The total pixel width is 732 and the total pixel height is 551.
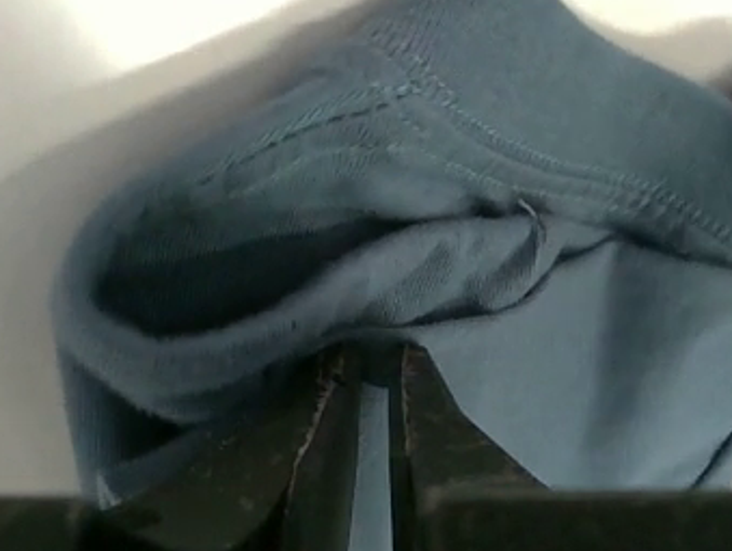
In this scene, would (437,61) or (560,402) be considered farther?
(560,402)

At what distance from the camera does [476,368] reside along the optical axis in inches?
6.34

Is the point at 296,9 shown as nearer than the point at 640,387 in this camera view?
Yes

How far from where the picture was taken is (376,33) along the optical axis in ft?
0.386

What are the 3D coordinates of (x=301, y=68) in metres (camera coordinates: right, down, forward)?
(-0.009, -0.028, 0.116)

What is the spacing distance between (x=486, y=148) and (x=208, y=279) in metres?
0.049

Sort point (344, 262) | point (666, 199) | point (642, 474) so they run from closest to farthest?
point (344, 262)
point (666, 199)
point (642, 474)

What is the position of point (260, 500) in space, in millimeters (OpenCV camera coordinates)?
(-10, 21, 81)

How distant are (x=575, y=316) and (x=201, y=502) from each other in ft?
0.357

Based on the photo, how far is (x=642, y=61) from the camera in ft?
0.481

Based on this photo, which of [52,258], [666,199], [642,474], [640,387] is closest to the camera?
[52,258]

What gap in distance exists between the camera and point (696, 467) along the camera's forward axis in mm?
224

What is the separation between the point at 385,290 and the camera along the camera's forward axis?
0.451ft

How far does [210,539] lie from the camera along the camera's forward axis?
2.66 inches

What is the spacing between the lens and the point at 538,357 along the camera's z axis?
0.170 m

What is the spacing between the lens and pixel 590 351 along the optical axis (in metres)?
0.179

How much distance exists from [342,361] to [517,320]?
0.043 m

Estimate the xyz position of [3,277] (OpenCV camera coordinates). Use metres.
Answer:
(-0.045, 0.000, 0.108)

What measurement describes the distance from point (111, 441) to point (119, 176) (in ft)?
0.143

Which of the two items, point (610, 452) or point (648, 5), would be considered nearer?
point (648, 5)

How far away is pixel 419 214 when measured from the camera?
0.139 metres

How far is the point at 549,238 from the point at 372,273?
4.1 centimetres

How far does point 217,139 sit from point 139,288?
0.084ft
